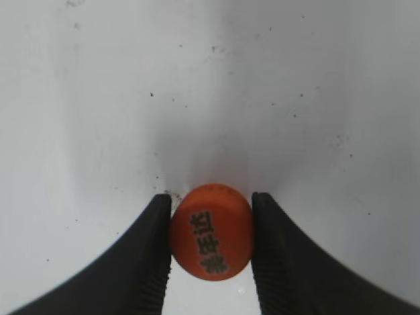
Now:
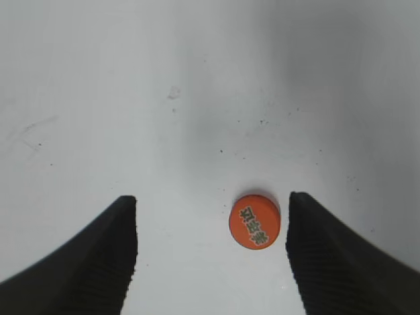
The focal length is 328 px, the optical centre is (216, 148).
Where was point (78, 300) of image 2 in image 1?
on the gripper
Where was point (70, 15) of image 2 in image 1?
out of view
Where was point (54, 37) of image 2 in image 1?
out of view
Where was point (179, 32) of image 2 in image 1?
out of view
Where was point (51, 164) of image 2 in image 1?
out of view
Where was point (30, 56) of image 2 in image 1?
out of view
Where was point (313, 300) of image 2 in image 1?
on the gripper
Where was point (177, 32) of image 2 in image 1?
out of view
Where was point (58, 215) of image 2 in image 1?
out of view
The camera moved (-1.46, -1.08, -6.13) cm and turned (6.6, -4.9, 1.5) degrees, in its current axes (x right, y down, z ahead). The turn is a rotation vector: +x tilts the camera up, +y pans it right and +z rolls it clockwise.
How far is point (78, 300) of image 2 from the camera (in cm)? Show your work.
Match in image 1: it moves with the camera, so can't triangulate
Depth by eye ~ 7.1 cm
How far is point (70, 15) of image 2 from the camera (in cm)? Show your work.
Match in image 1: out of view, so can't triangulate
Depth by eye ~ 19.2 cm
